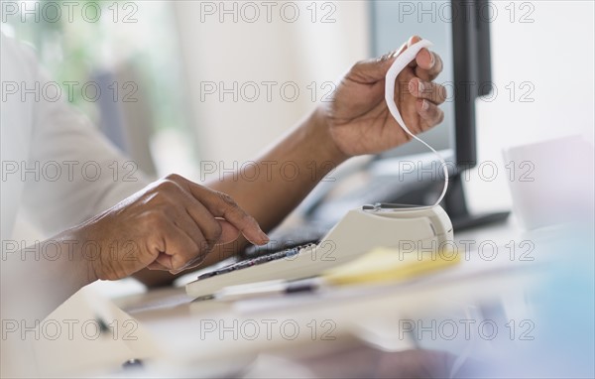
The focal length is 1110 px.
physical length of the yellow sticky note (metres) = 0.105
